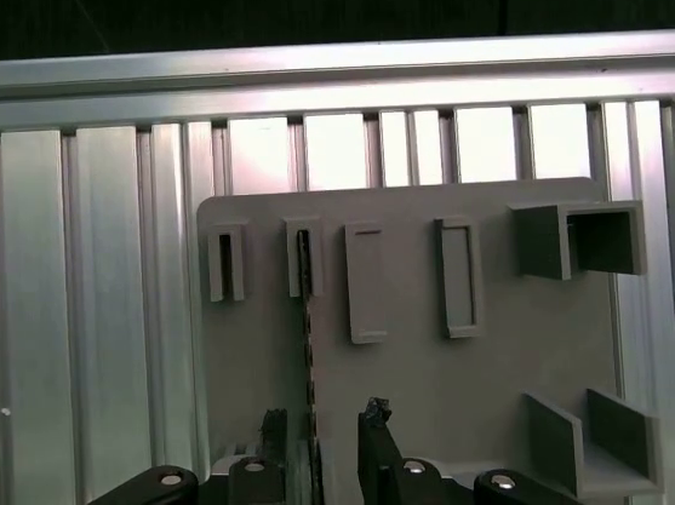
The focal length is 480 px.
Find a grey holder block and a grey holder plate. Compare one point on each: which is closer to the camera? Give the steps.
Grey holder block: pixel (566, 239), depth ≈ 20.5 cm
Grey holder plate: pixel (430, 322), depth ≈ 24.1 cm
Depths: 20.5 < 24.1
Closer: grey holder block
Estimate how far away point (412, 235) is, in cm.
24.1
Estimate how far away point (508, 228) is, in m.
0.242
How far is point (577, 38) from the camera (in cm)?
25.2
